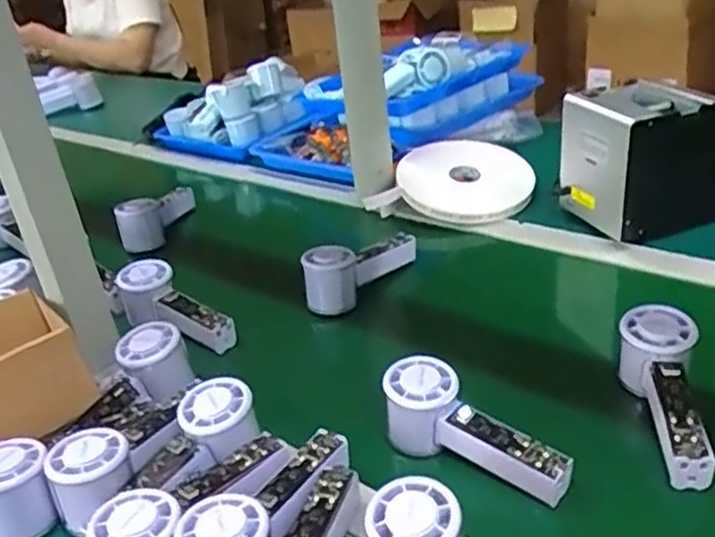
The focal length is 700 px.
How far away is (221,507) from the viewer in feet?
1.47

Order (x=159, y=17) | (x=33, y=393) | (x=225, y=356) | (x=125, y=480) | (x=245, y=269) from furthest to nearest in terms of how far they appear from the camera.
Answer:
(x=159, y=17) → (x=245, y=269) → (x=225, y=356) → (x=33, y=393) → (x=125, y=480)

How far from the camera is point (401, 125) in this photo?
103.7 centimetres

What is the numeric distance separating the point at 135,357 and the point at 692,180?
62.1cm

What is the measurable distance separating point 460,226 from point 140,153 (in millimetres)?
779

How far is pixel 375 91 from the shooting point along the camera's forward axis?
934 mm

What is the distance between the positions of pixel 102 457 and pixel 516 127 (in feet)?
2.71

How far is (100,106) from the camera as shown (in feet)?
5.68

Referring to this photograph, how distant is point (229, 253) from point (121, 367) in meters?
0.43

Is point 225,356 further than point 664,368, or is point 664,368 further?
point 225,356

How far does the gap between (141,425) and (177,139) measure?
0.88 metres

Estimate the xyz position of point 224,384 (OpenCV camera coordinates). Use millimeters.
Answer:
(-104, 91, 554)

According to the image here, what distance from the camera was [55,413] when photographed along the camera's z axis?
59.1 cm

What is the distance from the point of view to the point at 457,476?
54.8 cm

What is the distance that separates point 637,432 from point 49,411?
48.4 centimetres

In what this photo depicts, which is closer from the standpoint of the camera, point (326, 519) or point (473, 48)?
point (326, 519)

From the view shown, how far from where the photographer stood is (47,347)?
548mm

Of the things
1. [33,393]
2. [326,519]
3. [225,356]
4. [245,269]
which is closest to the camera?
[326,519]

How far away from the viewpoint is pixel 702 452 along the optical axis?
48.4 centimetres

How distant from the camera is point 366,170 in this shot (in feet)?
3.12

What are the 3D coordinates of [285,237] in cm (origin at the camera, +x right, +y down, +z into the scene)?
(-10.6, -4.6, 104.5)

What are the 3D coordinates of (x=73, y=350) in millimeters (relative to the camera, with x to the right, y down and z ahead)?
(-226, 65, 560)
